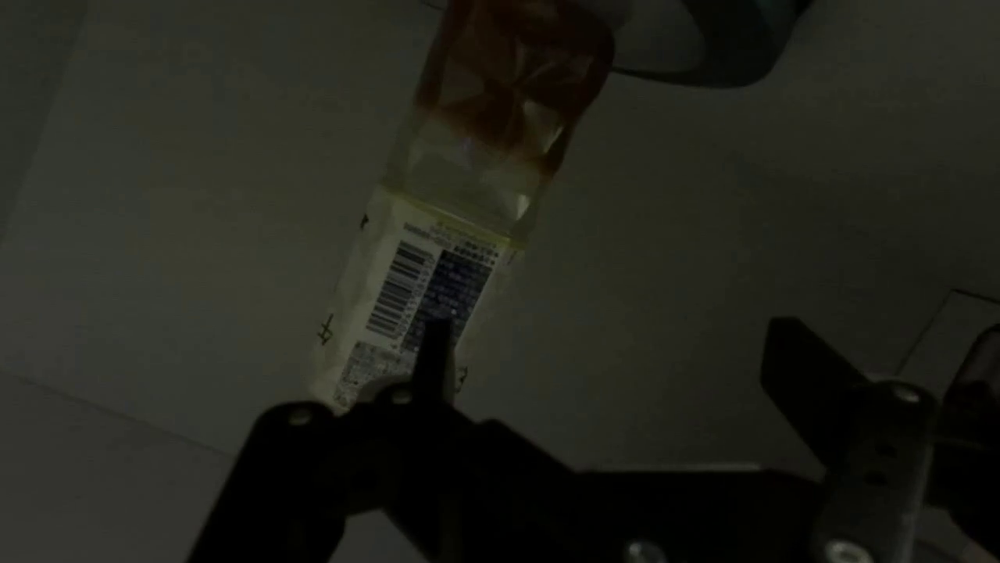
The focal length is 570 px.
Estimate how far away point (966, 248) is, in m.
0.340
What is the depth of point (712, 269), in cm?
42.5
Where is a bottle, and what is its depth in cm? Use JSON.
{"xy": [469, 211], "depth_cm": 21.2}
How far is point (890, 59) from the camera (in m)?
0.178
